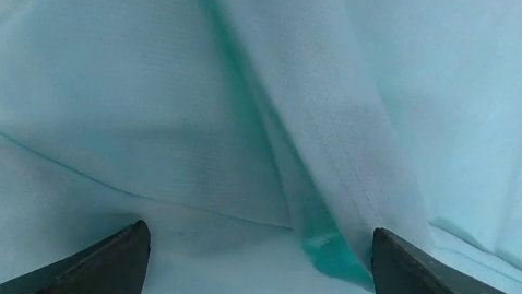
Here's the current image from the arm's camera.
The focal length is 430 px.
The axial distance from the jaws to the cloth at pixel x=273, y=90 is 4 cm.
